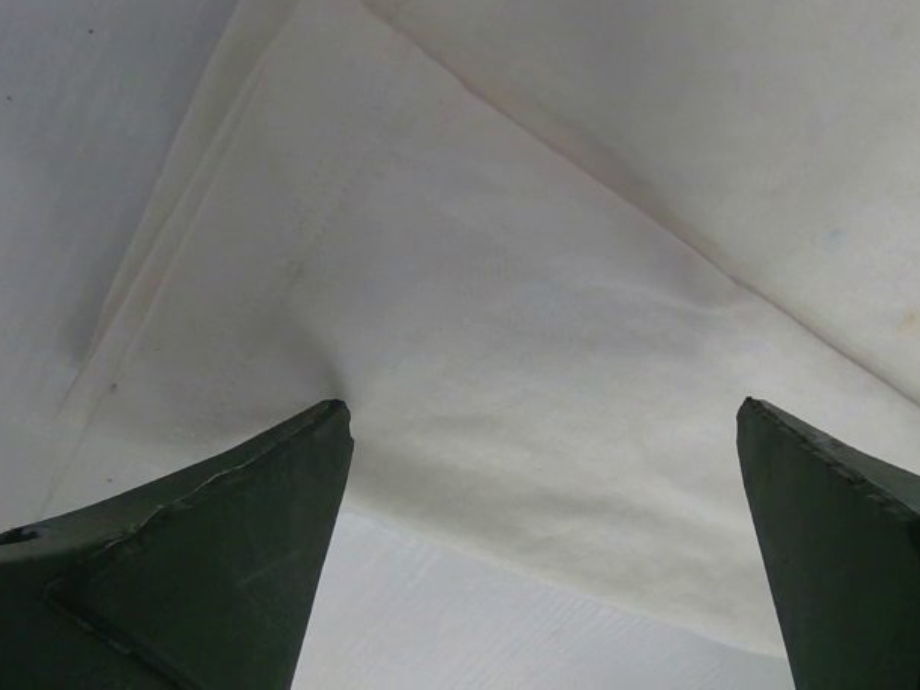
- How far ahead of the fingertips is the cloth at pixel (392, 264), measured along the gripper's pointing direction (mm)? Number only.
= 19
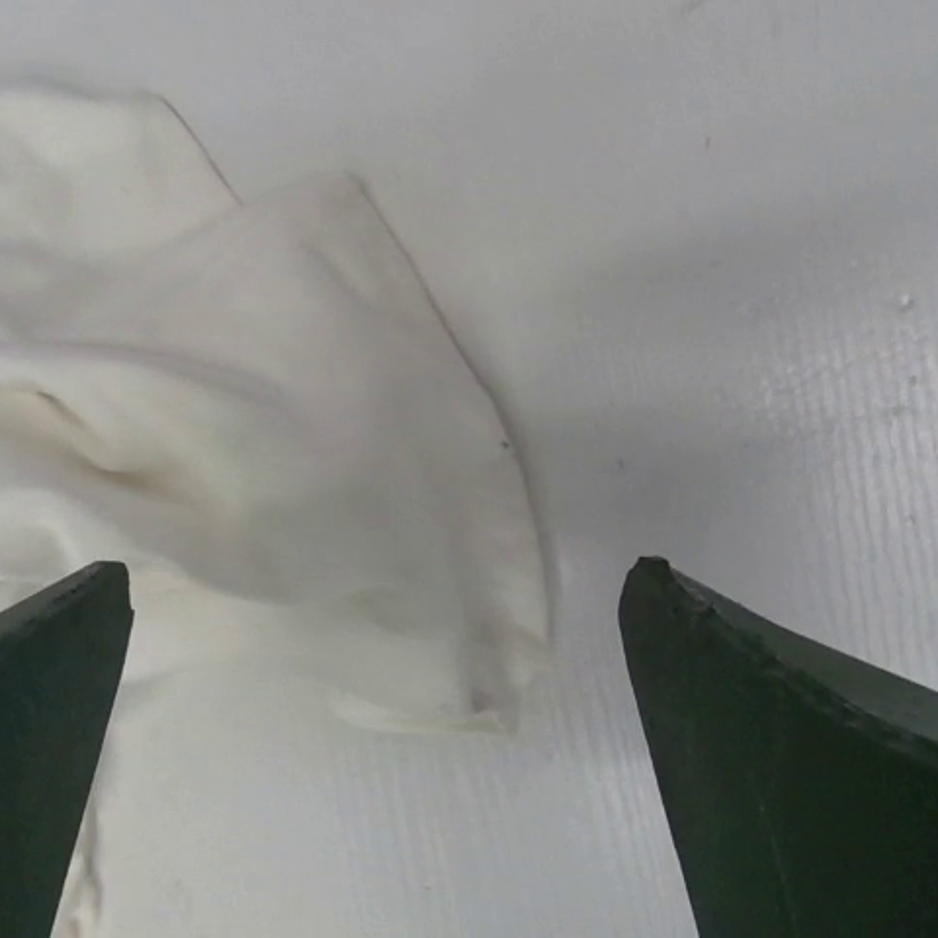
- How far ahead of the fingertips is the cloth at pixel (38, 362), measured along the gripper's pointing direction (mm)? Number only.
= 139
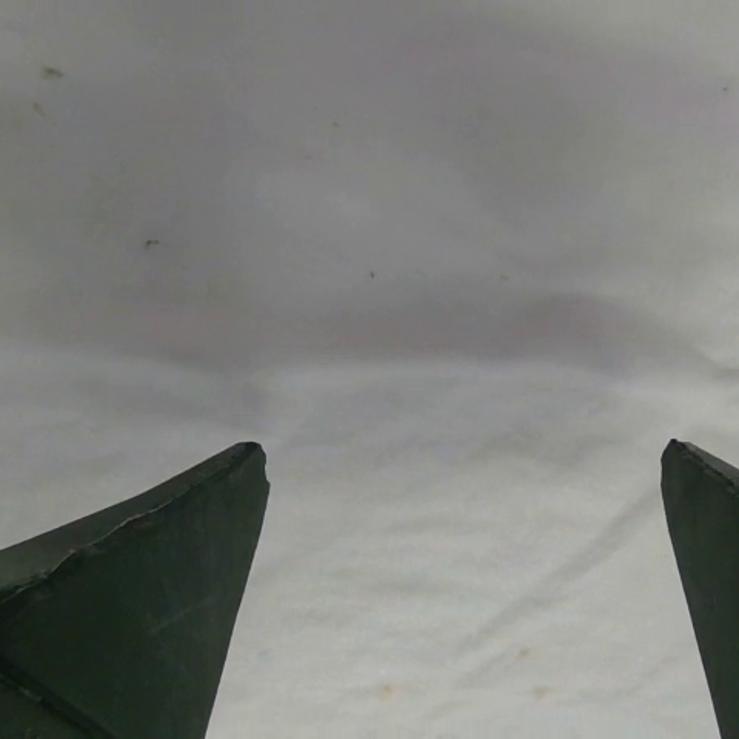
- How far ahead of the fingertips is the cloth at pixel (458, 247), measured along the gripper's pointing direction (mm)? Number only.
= 35
